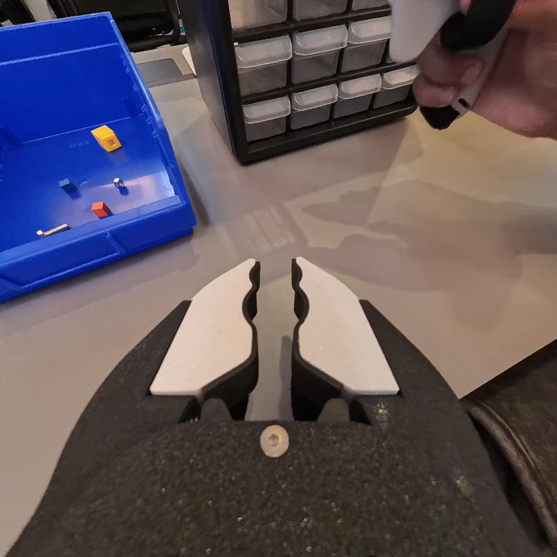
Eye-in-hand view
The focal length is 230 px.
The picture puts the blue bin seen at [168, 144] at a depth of 15.6 centimetres.
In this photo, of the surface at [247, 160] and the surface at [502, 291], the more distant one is the surface at [247, 160].
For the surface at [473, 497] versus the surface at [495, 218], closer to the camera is the surface at [473, 497].
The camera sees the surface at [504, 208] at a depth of 24.3 centimetres.
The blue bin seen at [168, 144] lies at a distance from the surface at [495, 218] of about 30.5 centimetres.
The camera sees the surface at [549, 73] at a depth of 15.7 centimetres.
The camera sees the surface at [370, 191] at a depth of 26.0 centimetres.
